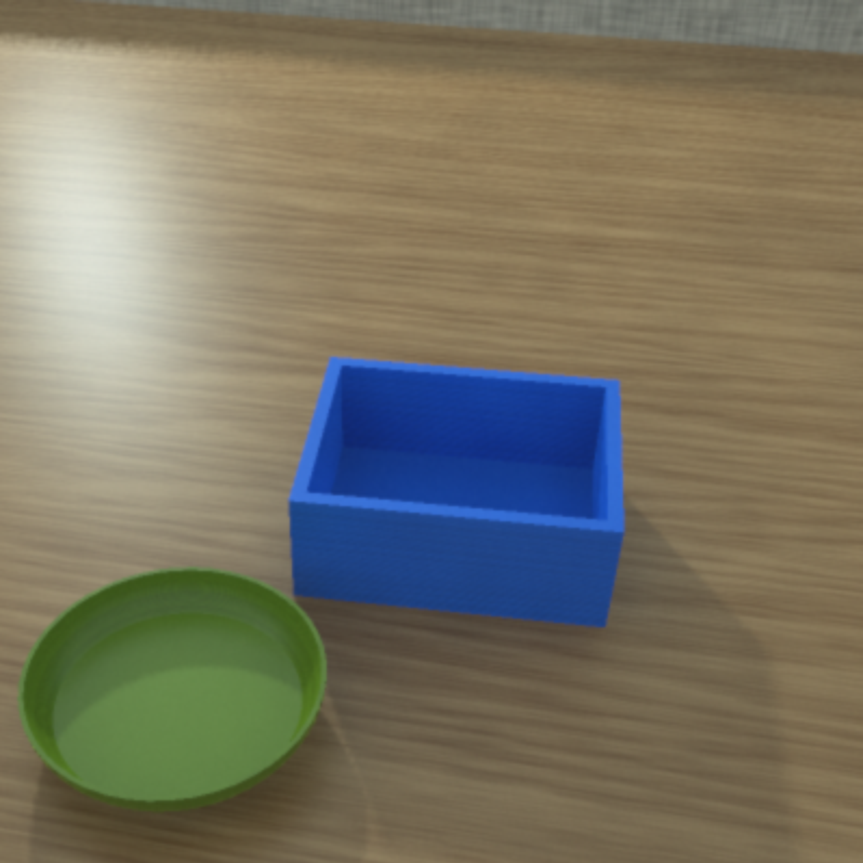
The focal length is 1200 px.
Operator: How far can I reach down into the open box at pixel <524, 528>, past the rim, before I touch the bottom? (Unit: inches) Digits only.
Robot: 1.2
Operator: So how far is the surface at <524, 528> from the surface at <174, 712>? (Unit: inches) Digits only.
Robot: 4.0
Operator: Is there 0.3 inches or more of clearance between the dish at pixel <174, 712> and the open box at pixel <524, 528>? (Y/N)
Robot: Y
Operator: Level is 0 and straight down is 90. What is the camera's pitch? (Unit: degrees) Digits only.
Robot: 37
